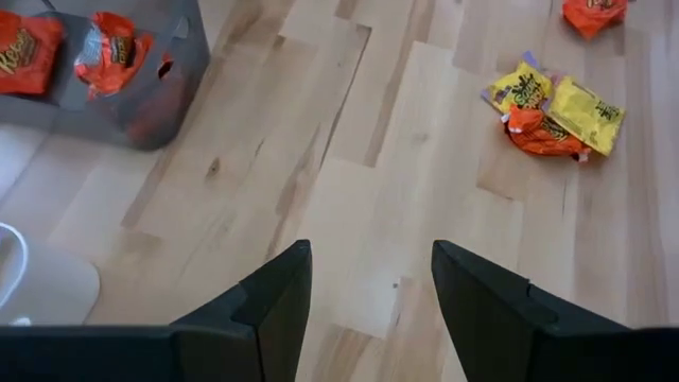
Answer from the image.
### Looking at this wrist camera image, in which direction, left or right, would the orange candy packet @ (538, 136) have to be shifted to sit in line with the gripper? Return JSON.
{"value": "left"}

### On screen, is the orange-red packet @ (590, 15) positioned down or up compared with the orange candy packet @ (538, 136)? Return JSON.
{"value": "up"}

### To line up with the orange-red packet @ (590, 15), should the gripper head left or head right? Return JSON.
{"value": "right"}

